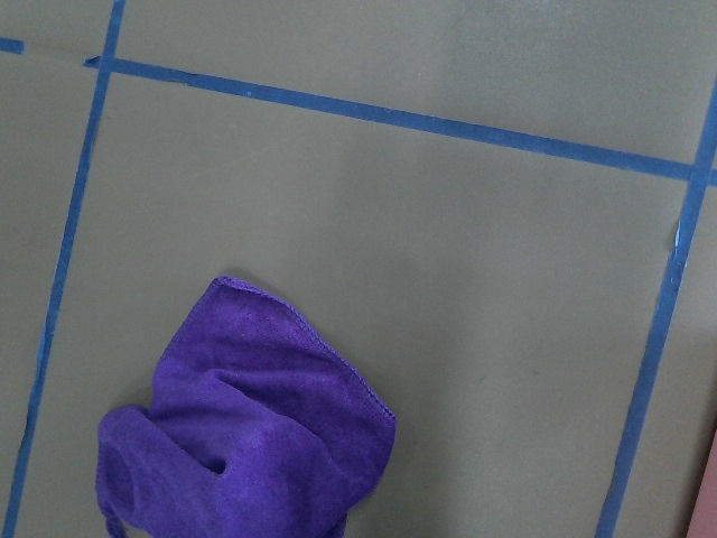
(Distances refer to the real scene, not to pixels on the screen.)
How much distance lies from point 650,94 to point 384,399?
0.249m

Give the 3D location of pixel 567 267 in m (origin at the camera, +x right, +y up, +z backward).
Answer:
(0.127, 0.000, -0.318)

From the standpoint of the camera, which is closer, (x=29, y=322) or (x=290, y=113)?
(x=290, y=113)

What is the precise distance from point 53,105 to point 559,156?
360 millimetres

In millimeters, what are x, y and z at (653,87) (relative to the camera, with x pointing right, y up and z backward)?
(176, 107, -309)

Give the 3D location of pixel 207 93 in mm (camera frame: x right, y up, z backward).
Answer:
(-106, 121, -361)

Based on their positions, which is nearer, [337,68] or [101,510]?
[337,68]

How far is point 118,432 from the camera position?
333 mm

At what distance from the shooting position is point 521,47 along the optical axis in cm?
32.3

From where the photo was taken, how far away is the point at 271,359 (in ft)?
1.148

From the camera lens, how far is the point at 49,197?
0.383 metres

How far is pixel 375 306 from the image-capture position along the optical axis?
34.1 cm

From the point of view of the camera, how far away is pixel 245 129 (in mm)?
356

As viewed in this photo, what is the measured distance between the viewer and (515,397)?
12.76 inches

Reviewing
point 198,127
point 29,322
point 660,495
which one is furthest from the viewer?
point 29,322

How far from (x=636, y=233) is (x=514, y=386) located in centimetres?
11.8

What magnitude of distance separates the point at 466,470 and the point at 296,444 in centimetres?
11.0

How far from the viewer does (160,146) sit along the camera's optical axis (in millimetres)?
368

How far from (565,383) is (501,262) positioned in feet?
0.275

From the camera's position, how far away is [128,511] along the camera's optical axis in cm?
35.1

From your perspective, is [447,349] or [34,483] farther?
[34,483]

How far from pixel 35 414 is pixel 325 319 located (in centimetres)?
23.6

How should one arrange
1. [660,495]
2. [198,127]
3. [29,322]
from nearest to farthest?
[660,495], [198,127], [29,322]
